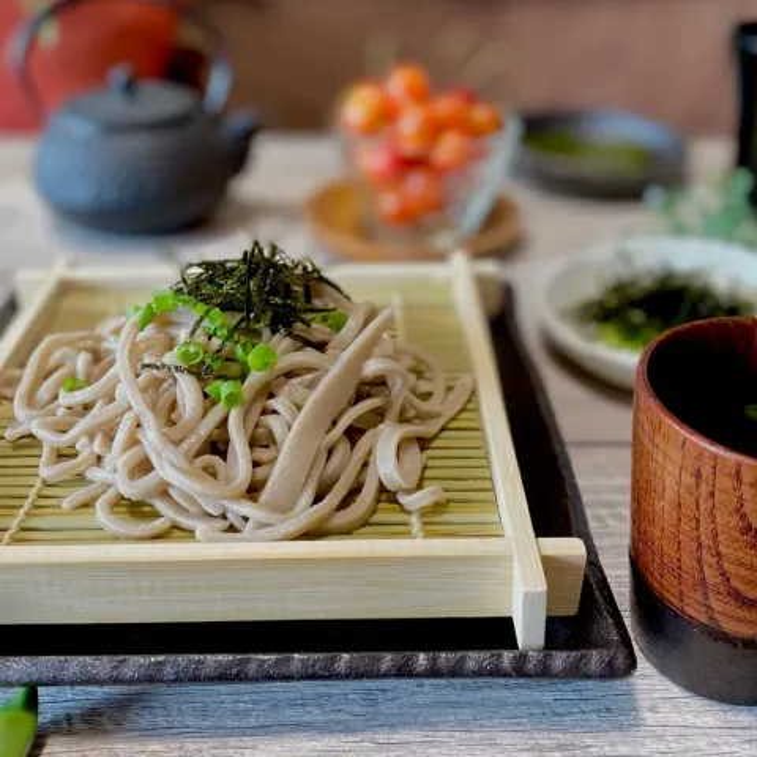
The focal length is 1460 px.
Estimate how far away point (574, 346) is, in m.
0.724
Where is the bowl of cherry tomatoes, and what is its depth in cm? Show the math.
Pixel: (425, 156)
Edges: (354, 84), (484, 220)
Size in pixels = sqrt((484 - 354)^2 + (220 - 84)^2) = 188 px
Real size ≈ 11.3 cm
Distance from the camera = focal length * real size / size in pixels = 1460 * 11.3 / 188 = 87.8 cm
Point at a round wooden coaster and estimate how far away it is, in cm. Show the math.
Pixel: (358, 246)
Edges: (308, 221), (519, 237)
Size in pixels = sqrt((519 - 308)^2 + (237 - 221)^2) = 212 px
Real size ≈ 12.9 cm
Distance from the camera = focal length * real size / size in pixels = 1460 * 12.9 / 212 = 88.8 cm
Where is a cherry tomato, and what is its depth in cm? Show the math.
Pixel: (415, 131)
Edges: (410, 156), (418, 106)
Size in pixels = sqrt((418 - 410)^2 + (156 - 106)^2) = 51 px
Real size ≈ 3.0 cm
Distance from the camera = focal length * real size / size in pixels = 1460 * 3.0 / 51 = 85.9 cm
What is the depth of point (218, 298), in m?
0.631
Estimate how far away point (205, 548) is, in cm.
56.7
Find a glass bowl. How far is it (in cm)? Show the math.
Pixel: (429, 186)
Edges: (361, 194), (507, 175)
Size in pixels = sqrt((507 - 361)^2 + (194 - 175)^2) = 147 px
Real size ≈ 8.8 cm
Distance from the camera = focal length * real size / size in pixels = 1460 * 8.8 / 147 = 87.4 cm
